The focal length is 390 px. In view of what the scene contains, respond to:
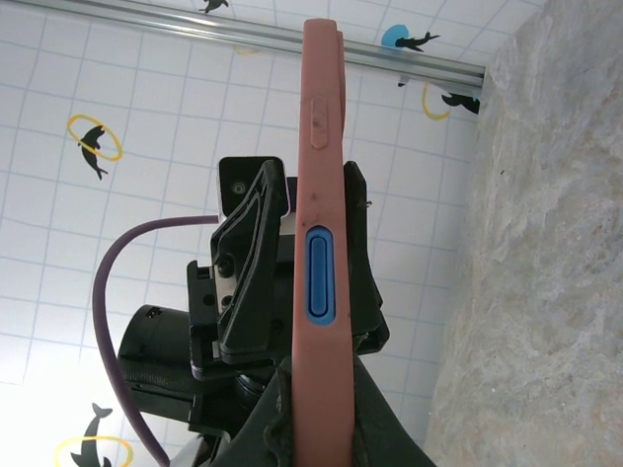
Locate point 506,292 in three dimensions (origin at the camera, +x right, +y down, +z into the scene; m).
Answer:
(0.239, 0.073, 0.469)

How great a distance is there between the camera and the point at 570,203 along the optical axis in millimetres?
382

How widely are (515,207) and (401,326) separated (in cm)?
31.5

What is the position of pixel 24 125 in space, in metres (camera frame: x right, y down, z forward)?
(-0.515, -0.193, 0.688)

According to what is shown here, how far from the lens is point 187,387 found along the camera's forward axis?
0.248 metres

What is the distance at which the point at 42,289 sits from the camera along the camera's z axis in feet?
2.245

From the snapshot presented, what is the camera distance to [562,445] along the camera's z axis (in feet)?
1.106

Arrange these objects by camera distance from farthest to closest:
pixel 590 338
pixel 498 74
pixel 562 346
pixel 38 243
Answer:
pixel 38 243 → pixel 498 74 → pixel 562 346 → pixel 590 338

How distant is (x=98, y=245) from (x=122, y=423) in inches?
12.59

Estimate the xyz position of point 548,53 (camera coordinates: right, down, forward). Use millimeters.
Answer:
(292, -221, 469)

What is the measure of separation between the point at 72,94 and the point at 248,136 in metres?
0.326

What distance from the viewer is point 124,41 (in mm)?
700

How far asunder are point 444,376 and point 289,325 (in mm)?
508

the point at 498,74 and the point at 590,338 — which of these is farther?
the point at 498,74

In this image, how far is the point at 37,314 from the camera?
0.683 meters

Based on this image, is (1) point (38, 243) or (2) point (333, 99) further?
(1) point (38, 243)

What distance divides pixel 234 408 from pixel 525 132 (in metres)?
0.468

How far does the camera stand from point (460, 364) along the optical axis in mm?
559

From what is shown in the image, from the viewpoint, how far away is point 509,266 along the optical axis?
47.4 cm

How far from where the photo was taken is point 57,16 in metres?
0.694

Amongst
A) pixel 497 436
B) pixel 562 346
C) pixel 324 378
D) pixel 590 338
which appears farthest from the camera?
pixel 497 436

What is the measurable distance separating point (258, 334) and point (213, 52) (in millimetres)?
680
